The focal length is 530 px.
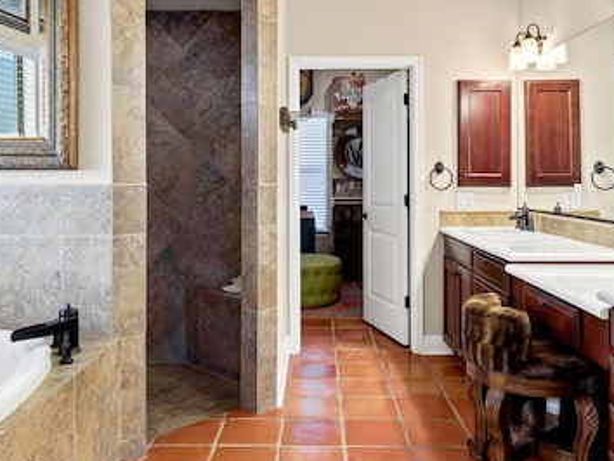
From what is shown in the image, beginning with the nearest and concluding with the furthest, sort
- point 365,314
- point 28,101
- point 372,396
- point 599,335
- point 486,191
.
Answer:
point 599,335 < point 28,101 < point 372,396 < point 486,191 < point 365,314

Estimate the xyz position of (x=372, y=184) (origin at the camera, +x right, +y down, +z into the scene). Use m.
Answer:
(0.54, -0.39, 4.32)

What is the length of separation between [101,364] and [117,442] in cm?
41

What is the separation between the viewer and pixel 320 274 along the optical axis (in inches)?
200

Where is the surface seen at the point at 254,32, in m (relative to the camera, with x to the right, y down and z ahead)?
(-0.28, -1.06, 2.73)

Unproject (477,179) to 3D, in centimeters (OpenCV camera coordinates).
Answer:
(121, -37, 369)

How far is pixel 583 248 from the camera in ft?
8.72

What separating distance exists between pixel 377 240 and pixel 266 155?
175cm

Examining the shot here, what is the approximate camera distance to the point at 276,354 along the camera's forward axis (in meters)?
3.01

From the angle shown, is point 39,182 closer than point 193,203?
Yes

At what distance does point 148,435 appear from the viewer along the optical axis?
2.71 metres

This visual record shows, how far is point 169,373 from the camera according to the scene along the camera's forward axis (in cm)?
360

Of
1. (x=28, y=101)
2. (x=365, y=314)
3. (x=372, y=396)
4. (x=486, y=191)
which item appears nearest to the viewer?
(x=28, y=101)

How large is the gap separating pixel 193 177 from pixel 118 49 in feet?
5.27

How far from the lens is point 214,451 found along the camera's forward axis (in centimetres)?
257

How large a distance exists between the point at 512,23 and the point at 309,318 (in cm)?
291

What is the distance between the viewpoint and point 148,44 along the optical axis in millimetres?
3679

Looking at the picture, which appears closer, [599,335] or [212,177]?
[599,335]

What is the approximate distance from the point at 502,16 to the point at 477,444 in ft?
9.25

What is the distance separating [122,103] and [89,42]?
30 centimetres

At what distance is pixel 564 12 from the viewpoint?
3001 mm

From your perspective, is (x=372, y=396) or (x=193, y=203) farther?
(x=193, y=203)

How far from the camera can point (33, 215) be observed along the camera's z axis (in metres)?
2.32
